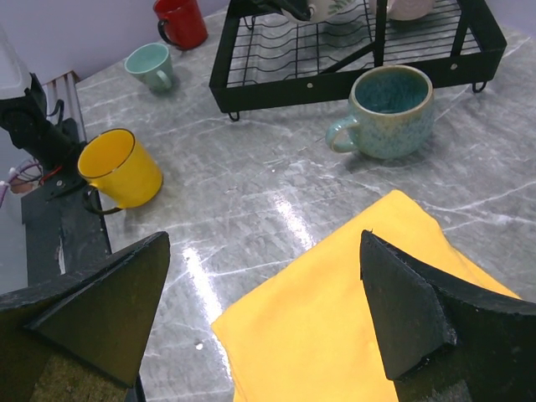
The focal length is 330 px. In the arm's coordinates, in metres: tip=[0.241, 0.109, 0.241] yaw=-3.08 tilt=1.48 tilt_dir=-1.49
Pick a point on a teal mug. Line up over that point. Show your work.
Teal mug: pixel (388, 123)
Going straight down, the gripper lands at: (316, 337)
Gap right in the image ≈ 0.102 m
Gap up in the image ≈ 0.212 m
Image right, in the arm's axes = (cos(yaw), sin(yaw)) = (cos(-3.08), sin(-3.08)) = (-0.998, -0.062)
Image up, in the arm's axes = (-sin(yaw), cos(yaw)) = (0.062, -0.998)
Move = gap right × image right + gap up × image up = 0.102 × (-0.998, -0.062) + 0.212 × (0.062, -0.998) = (-0.089, -0.218) m
Goal = tip + move = (0.241, 0.109) + (-0.089, -0.218) = (0.152, -0.109) m
Length of the move = √((-0.089)² + (-0.218)²) = 0.235 m
Lined up to begin with (within 0.02 m)? 0.235 ≥ 0.02, so no
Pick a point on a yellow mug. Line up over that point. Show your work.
Yellow mug: pixel (132, 177)
Going straight down, the gripper lands at: (316, 337)
Gap right in the image ≈ -0.233 m
Gap up in the image ≈ 0.207 m
Image right, in the arm's axes = (cos(yaw), sin(yaw)) = (cos(-3.08), sin(-3.08)) = (-0.998, -0.062)
Image up, in the arm's axes = (-sin(yaw), cos(yaw)) = (0.062, -0.998)
Move = gap right × image right + gap up × image up = -0.233 × (-0.998, -0.062) + 0.207 × (0.062, -0.998) = (0.245, -0.192) m
Goal = tip + move = (0.241, 0.109) + (0.245, -0.192) = (0.486, -0.083) m
Length of the move = √(0.245² + (-0.192)²) = 0.311 m
Lined up to begin with (within 0.02 m)? 0.311 ≥ 0.02, so no
